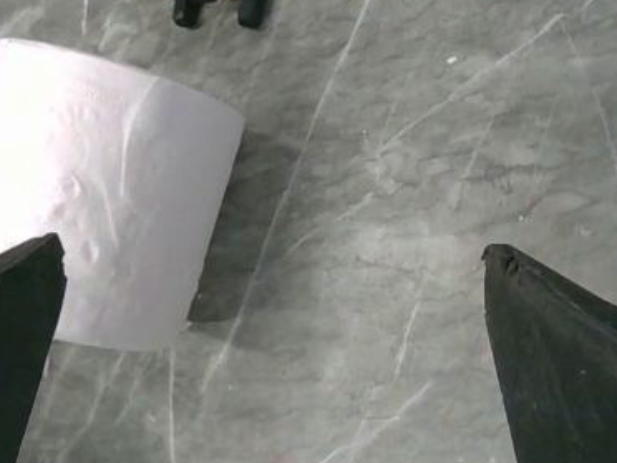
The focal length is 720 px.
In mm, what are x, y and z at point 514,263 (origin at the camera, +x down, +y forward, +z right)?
(5, 130, 37)

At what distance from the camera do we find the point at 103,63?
253 millimetres

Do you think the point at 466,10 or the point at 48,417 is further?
the point at 48,417

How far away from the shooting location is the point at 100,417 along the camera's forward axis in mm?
360

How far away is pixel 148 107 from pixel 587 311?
0.623 feet

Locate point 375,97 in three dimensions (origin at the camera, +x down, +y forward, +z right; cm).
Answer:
(-6.0, 31.5, 3.0)

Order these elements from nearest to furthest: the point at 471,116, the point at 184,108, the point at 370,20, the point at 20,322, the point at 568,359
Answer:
1. the point at 568,359
2. the point at 20,322
3. the point at 184,108
4. the point at 471,116
5. the point at 370,20

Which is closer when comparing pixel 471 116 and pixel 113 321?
pixel 113 321

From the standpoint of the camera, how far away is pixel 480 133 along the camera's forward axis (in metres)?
0.294

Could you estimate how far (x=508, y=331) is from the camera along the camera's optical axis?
0.442 feet

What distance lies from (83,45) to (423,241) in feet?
0.742

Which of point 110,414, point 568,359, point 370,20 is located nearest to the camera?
point 568,359

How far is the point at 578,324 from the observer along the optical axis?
3.96 inches

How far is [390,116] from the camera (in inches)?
12.27

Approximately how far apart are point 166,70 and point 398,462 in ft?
0.717

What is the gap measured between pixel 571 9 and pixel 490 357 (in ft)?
0.465

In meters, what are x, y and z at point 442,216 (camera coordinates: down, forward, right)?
(-0.007, 0.297, 0.055)

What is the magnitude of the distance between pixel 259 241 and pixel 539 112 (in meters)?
0.134

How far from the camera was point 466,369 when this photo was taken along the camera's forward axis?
0.941ft

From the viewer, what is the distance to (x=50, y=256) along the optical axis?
148 mm

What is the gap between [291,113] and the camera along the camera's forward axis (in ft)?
1.093

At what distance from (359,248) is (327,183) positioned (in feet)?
0.108

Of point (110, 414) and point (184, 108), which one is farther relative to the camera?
point (110, 414)
